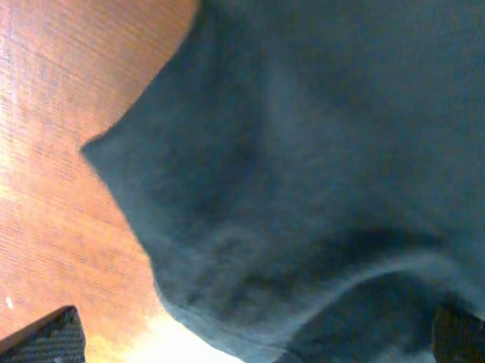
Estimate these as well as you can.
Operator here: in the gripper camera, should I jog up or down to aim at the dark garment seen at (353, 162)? up
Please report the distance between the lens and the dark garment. 13.6 cm
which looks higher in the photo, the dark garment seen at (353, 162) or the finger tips the dark garment seen at (353, 162)
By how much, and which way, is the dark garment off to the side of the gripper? right 3.6 cm
